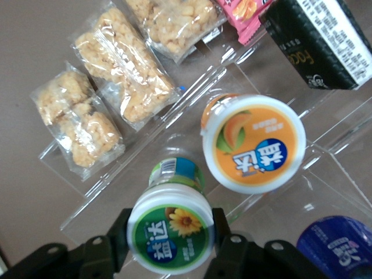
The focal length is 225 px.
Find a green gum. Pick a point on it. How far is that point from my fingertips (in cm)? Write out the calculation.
Where the fingertips would meet: pixel (174, 217), depth: about 15.5 cm
Green gum: pixel (169, 235), depth: about 12.9 cm
Ahead = object depth - fingertip depth = 12.9 - 15.5 = -2.6 cm
Right of the fingertips: about -0.1 cm
Down from the fingertips: about 0.2 cm
Distance = sqrt(ahead^2 + right^2 + down^2) = sqrt((-2.6)^2 + (-0.1)^2 + 0.2^2) = 2.6 cm
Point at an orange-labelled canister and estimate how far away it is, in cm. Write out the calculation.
Pixel: (255, 142)
Edges: (202, 143), (305, 143)
Size in pixels = 305 - 202 = 103 px
Real size: about 5.6 cm
Depth = focal length * real size / size in pixels = 225 * 5.6 / 103 = 12.2 cm
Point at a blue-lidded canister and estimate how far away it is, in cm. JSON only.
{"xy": [337, 250], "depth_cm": 12.7}
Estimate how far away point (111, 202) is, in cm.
31.6
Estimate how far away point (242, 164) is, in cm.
12.3
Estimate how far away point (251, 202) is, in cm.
30.6
